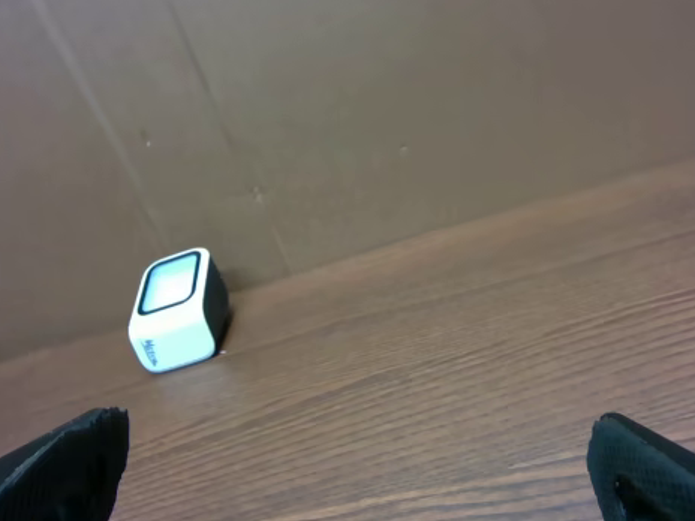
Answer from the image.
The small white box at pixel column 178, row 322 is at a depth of 50.6 cm.
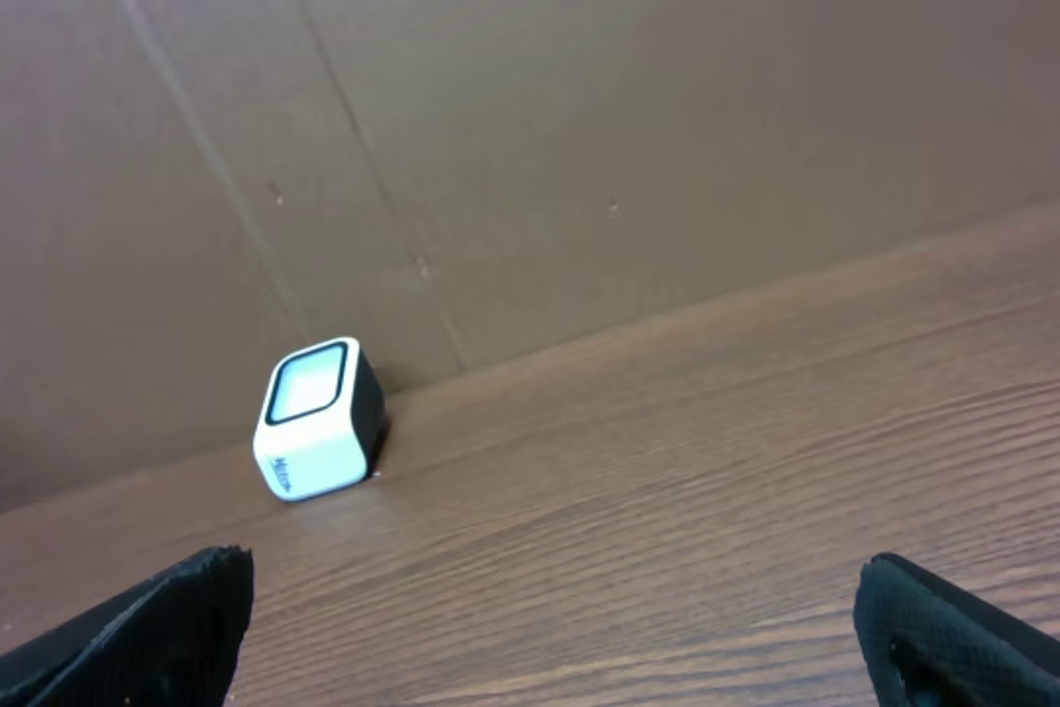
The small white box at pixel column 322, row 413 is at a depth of 51.7 cm.
